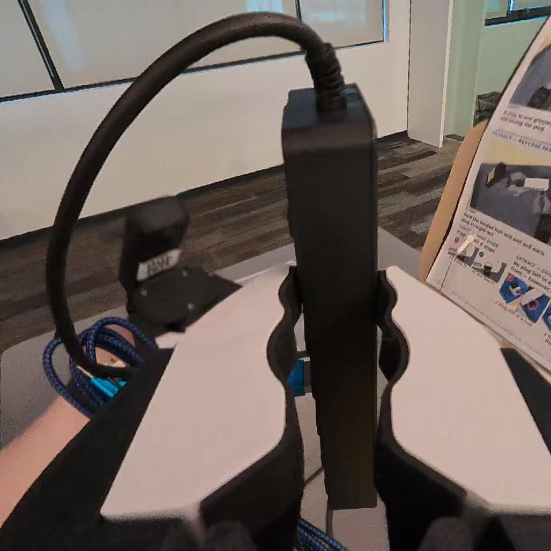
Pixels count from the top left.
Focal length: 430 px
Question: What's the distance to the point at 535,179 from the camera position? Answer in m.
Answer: about 0.415 m

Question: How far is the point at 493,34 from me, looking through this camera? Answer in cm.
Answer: about 361.9 cm

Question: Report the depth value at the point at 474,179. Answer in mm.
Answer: about 482 mm

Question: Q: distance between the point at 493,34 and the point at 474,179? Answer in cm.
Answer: about 408.8 cm

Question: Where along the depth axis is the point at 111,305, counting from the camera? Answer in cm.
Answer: about 219.8 cm

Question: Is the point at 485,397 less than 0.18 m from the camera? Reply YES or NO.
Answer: YES

